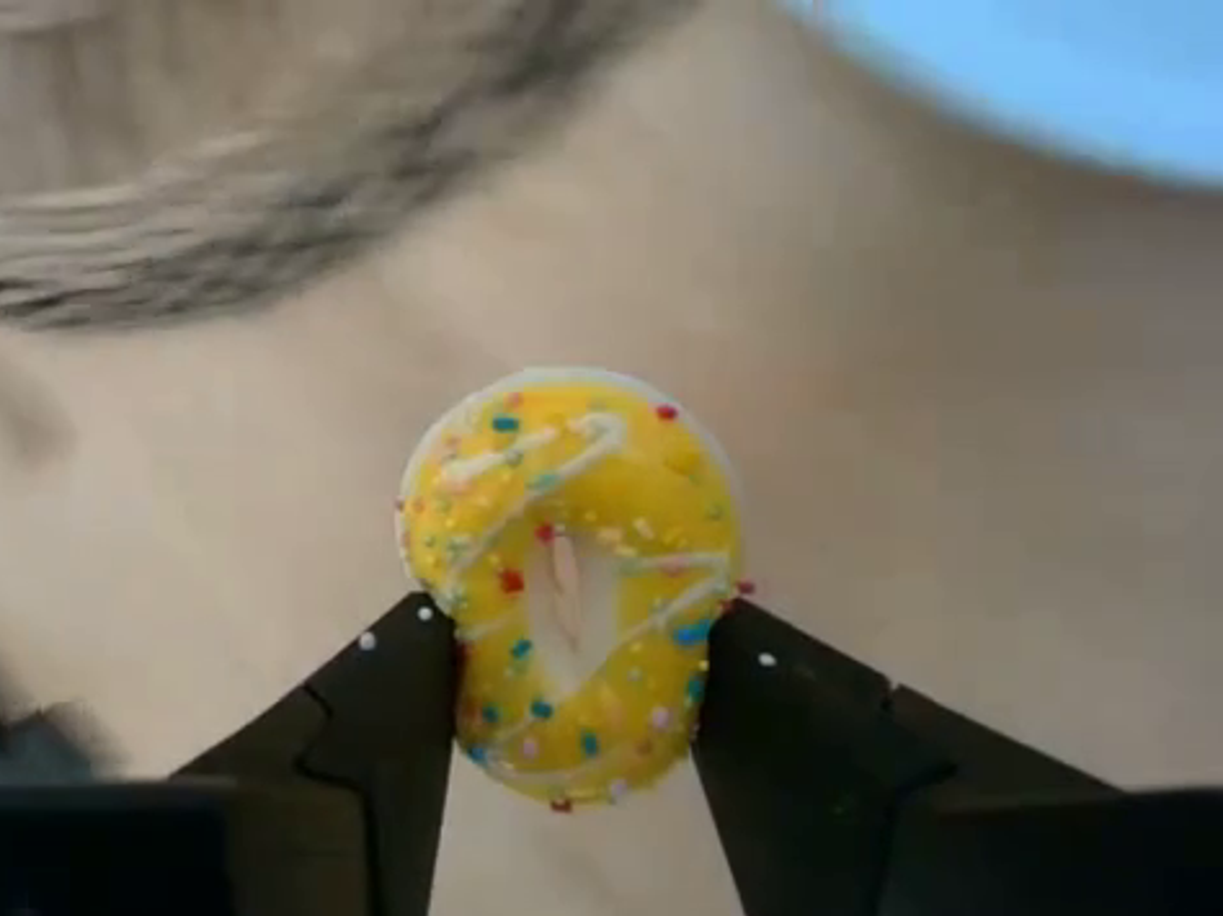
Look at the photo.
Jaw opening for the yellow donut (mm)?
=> 31 mm.
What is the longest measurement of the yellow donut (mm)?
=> 45 mm.
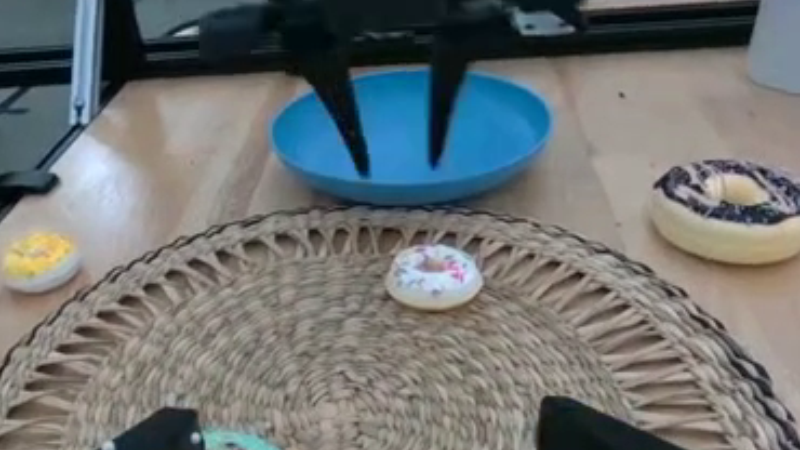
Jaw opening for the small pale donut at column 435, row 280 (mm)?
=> 47 mm.
